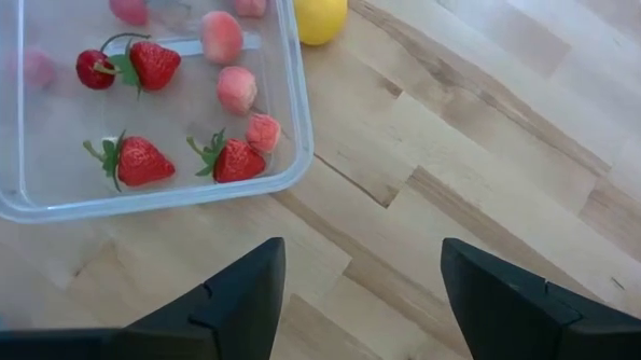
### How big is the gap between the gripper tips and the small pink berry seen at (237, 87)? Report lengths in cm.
Approximately 18.1cm.

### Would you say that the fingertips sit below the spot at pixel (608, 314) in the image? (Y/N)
N.

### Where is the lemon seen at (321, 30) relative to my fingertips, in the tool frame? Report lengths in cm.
Left by 2.5cm, up by 7.8cm, forward by 18.7cm.

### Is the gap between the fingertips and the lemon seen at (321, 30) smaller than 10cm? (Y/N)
N

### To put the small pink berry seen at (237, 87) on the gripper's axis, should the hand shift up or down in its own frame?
Up.

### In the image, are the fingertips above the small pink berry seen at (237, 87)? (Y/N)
N.

